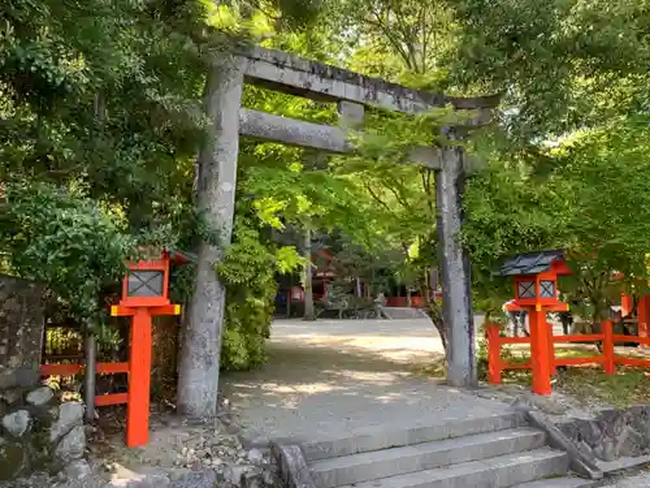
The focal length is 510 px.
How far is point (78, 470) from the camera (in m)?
4.54
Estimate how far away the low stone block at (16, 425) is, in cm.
454.3
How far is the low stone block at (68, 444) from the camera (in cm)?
462.9
